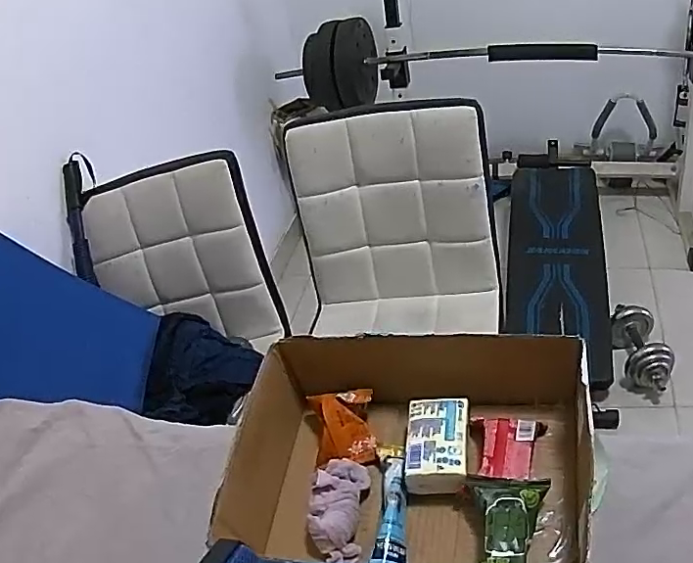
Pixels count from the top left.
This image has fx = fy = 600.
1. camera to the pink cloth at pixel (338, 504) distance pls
Somewhere near 0.60 m.
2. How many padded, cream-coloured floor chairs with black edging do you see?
There are two padded cream chairs with black edging.
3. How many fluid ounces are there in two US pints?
There are 32 US fluid ounces in two US pints.
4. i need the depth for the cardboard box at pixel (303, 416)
Looks like 0.76 m.
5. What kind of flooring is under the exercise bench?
Pale floor tiles
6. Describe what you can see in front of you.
An open cardboard box holds several small items, including an orange packet, a red packet, a green packet, a blue tube and a crumpled pinkish cloth. Behind it are two quilted cream chairs with black edges. Further back there is gym equipment, including a barbell, a black and blue bench and a dumbbell.
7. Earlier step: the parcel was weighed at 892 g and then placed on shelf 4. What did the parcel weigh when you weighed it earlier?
The parcel weighed 892 g.
